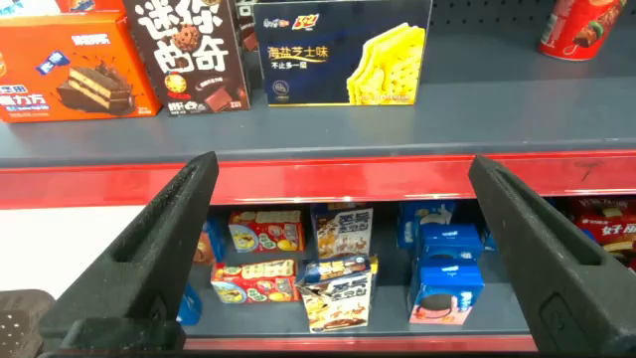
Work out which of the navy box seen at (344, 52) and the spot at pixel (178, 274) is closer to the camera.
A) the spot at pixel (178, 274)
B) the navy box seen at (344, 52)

A) the spot at pixel (178, 274)

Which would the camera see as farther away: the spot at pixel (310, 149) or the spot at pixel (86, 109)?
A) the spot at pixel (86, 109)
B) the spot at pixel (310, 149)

A) the spot at pixel (86, 109)

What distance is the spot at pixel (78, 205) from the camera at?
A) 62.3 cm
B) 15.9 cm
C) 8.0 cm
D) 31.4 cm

D) 31.4 cm

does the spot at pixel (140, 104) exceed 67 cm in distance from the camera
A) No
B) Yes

A) No

